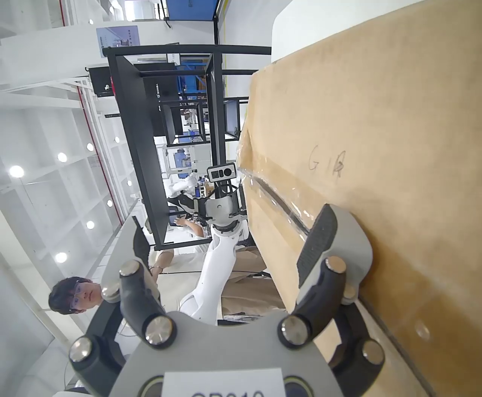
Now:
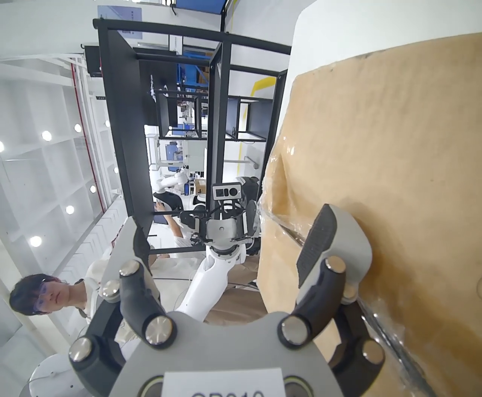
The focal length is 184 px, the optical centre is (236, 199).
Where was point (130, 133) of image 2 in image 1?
[143, 143]
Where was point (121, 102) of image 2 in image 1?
[132, 117]
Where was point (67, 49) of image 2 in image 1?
[73, 73]
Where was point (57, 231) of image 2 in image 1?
[80, 245]
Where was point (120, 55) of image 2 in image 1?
[127, 75]
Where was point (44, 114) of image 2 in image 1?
[58, 137]
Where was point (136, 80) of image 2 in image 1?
[142, 96]
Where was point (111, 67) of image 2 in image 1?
[122, 88]
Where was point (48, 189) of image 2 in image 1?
[68, 207]
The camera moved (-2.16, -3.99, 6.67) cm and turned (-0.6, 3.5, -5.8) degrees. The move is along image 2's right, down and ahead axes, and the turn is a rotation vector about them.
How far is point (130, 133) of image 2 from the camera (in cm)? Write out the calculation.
Same point in image 1: (143, 143)
Lens distortion: small
Corrected for the turn = (143, 143) rotated by (0.6, -3.5, 5.8) degrees = (135, 129)
Shift in x = 135 - 130 = 5 px, too small to triangulate
Estimated depth ≈ 59.7 cm
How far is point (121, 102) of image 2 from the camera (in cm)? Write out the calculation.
Same point in image 1: (132, 117)
Lens distortion: too large to triangulate
Estimated depth ≈ 52.4 cm
